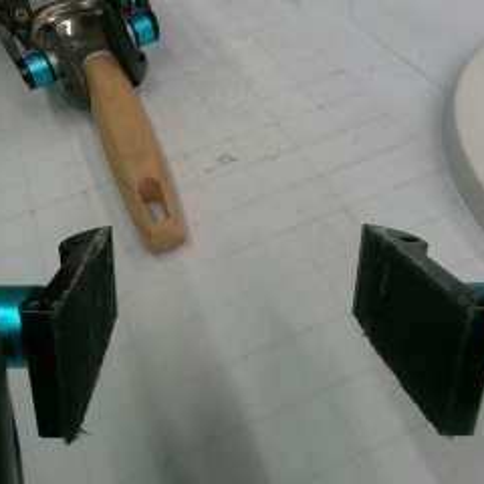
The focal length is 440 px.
Question: Checking: how far is the wooden handle from my camera right now?
Answer: 184mm.

Question: Quick check: width of the wooden handle?
Answer: 21mm.

